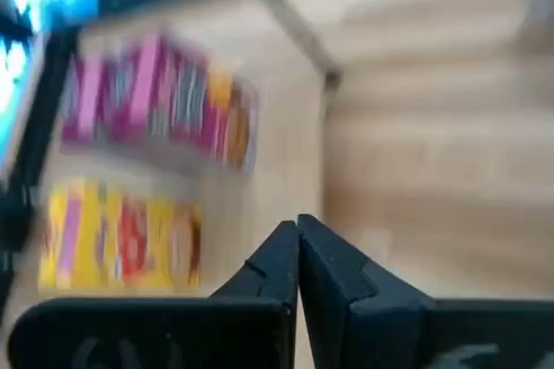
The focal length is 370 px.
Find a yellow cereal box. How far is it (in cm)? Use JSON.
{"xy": [123, 237], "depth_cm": 28.2}
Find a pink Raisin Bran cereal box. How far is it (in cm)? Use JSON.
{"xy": [178, 104], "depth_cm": 26.2}
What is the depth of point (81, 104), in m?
0.275
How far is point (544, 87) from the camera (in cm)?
25.9
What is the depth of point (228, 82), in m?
0.307
